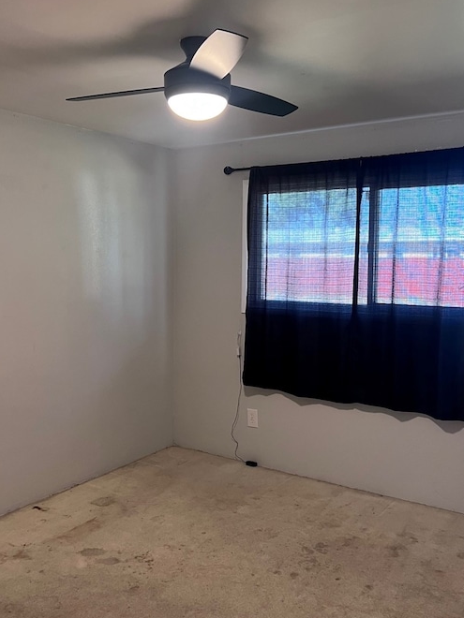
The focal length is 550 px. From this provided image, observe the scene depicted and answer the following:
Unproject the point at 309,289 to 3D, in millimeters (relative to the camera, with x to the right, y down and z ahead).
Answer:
(507, -127, 3608)

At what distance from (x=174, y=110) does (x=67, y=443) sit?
7.49ft

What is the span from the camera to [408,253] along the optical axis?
3228 millimetres

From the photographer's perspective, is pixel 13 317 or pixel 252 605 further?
pixel 13 317

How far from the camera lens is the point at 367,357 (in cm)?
342

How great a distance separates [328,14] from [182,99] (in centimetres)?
59

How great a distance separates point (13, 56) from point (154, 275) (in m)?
2.11

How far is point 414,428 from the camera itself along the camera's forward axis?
3.37 m

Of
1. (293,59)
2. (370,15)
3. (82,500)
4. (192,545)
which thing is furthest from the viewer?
(82,500)

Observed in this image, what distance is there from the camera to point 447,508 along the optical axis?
3289mm

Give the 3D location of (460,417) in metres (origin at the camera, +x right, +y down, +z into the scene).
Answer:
(1.29, 0.61, 3.15)

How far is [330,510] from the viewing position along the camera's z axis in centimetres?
326

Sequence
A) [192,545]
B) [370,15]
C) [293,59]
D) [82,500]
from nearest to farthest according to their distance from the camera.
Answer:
[370,15], [293,59], [192,545], [82,500]

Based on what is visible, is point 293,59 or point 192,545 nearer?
point 293,59

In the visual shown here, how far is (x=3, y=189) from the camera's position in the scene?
9.92 ft

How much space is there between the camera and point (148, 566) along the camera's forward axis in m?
2.64

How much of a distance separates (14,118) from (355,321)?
2.33 meters

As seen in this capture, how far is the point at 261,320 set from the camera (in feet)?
12.5

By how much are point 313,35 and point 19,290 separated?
2108 millimetres

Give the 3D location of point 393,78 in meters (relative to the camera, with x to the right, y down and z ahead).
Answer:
(0.74, -1.06, 2.50)

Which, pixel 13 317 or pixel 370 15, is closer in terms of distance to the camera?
pixel 370 15

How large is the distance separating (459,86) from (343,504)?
94.0 inches

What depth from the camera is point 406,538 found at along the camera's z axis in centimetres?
294
